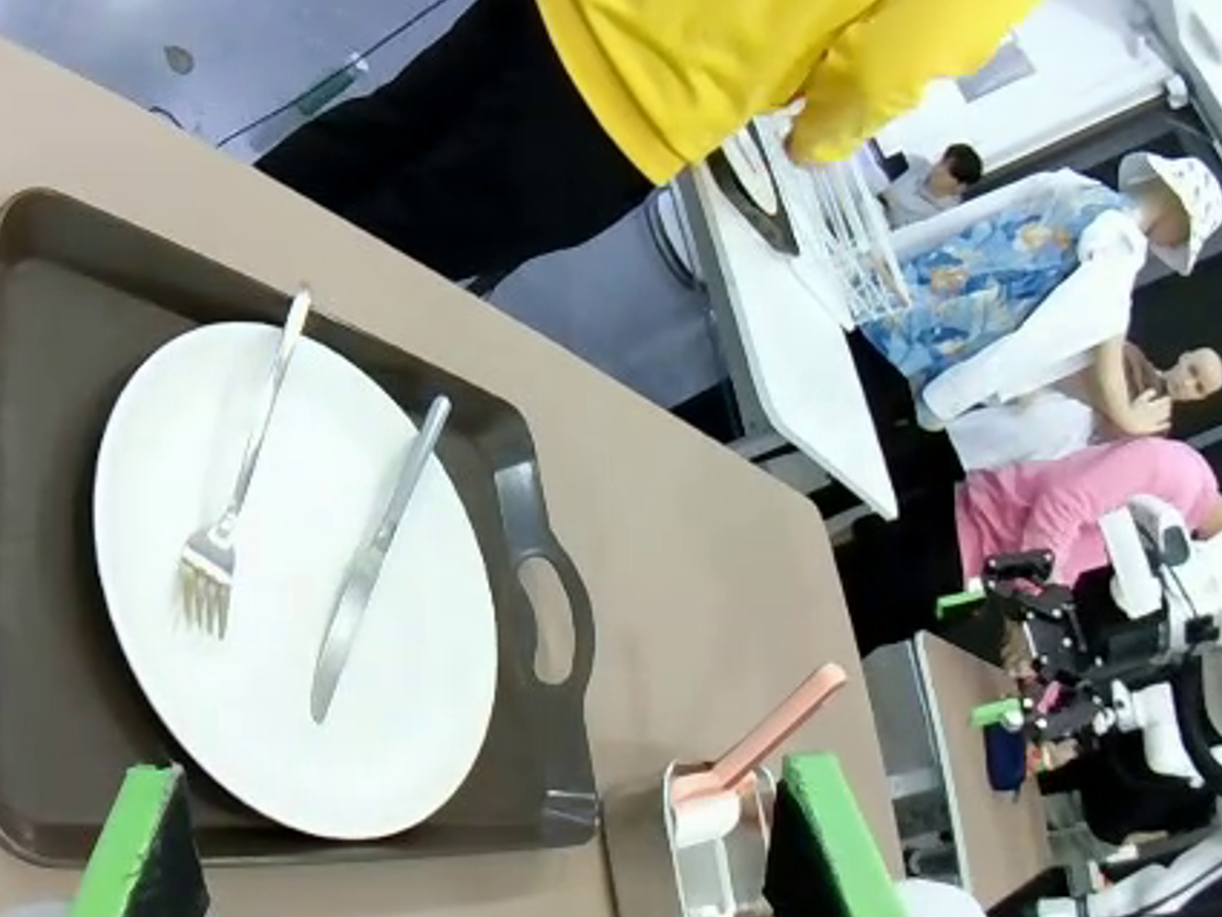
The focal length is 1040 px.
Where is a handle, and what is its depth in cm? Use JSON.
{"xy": [303, 303], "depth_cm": 52.0}
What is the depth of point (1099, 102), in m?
4.319
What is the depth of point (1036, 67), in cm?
453.2
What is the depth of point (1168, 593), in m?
0.635
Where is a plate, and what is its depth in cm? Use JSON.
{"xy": [392, 754], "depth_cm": 49.5}
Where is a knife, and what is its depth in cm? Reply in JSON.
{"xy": [366, 567], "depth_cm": 52.8}
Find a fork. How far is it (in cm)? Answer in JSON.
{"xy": [205, 561], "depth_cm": 45.0}
